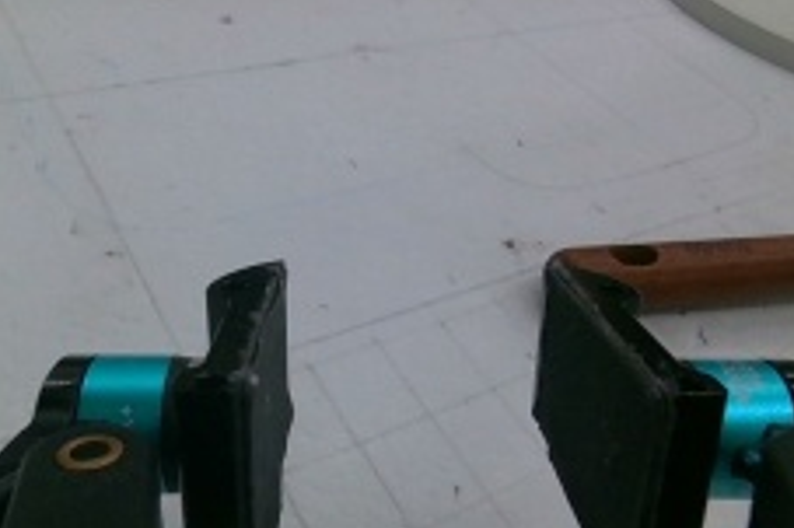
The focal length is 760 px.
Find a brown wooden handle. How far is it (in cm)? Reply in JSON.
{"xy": [683, 274], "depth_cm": 21.2}
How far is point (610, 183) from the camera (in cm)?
26.4
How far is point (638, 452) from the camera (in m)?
0.07
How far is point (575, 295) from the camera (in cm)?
9.4
